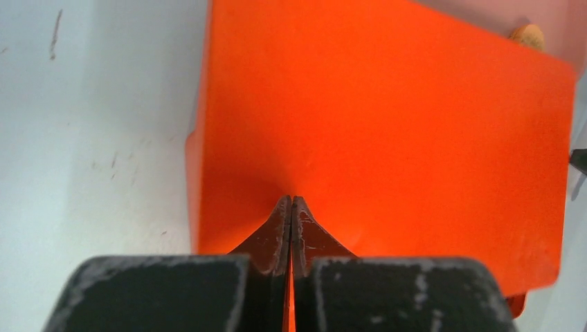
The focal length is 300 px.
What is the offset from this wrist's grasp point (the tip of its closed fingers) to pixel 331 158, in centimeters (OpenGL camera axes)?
(2.2, 2.2, -1.5)

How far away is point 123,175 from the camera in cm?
17.7

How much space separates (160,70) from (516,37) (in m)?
0.312

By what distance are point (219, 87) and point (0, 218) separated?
137 mm

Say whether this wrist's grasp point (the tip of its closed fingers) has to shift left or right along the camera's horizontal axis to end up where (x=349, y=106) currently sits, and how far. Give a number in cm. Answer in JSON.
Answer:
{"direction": "right", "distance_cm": 3.2}

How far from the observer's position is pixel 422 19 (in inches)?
7.24

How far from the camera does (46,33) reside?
5.92 inches

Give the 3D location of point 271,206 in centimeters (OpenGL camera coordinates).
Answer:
(-1.2, -2.0, -15.0)

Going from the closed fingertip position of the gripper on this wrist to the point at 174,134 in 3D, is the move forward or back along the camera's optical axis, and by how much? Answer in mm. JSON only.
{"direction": "forward", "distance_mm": 36}

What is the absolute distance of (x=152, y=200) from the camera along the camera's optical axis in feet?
0.613

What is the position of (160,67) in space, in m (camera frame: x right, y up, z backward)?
(-0.080, 0.059, -0.175)

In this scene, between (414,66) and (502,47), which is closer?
(414,66)

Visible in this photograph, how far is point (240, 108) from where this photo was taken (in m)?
0.143

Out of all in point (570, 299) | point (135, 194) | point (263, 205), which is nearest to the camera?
point (263, 205)

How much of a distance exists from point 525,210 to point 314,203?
0.629 ft

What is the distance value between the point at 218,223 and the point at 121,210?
7.9 centimetres

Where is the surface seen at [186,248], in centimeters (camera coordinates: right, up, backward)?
(-7.4, -5.5, -20.2)

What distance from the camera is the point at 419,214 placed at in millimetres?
191

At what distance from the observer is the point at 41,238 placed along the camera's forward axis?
16.5 centimetres

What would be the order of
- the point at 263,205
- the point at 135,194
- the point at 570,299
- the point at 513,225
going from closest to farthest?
the point at 263,205
the point at 135,194
the point at 513,225
the point at 570,299

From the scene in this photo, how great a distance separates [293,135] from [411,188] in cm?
8.7

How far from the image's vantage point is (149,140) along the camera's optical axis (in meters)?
0.180

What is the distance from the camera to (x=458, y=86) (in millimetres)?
199

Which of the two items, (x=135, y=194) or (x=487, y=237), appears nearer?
(x=135, y=194)

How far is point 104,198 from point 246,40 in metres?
0.124

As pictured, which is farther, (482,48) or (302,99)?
(482,48)

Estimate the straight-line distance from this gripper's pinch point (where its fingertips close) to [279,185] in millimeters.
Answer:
11
